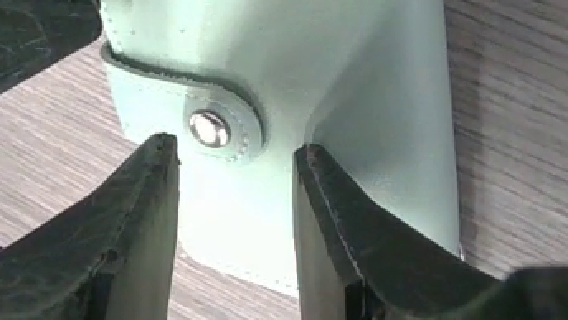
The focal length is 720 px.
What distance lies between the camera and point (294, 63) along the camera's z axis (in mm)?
139

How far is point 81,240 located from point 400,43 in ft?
0.228

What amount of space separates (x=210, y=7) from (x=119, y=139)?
3.00 inches

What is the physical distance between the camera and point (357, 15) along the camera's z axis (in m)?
0.127

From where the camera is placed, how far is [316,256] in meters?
0.101

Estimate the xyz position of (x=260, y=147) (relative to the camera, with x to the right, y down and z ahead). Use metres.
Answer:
(-0.005, -0.003, 0.155)

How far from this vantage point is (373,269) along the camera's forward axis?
81 mm

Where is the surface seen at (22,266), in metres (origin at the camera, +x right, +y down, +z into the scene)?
(-0.029, 0.012, 0.079)

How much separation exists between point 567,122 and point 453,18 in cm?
2.9

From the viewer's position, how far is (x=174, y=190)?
0.134 metres

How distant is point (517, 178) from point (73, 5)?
96 mm

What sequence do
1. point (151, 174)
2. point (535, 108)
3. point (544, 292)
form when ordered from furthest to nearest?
point (535, 108), point (151, 174), point (544, 292)

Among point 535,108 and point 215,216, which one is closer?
point 535,108

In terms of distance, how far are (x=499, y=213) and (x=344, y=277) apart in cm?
9.1

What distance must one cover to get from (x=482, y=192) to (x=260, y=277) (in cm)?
6.3

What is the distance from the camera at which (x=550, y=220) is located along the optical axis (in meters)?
0.155

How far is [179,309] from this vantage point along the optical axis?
0.247 m

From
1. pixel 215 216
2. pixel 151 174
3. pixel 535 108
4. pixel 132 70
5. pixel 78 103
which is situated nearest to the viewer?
pixel 151 174

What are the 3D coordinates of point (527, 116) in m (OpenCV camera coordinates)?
(0.047, -0.009, 0.141)

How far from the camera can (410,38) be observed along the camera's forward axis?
0.130 meters

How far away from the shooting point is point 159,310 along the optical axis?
11.6cm

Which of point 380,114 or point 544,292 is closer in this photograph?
point 544,292
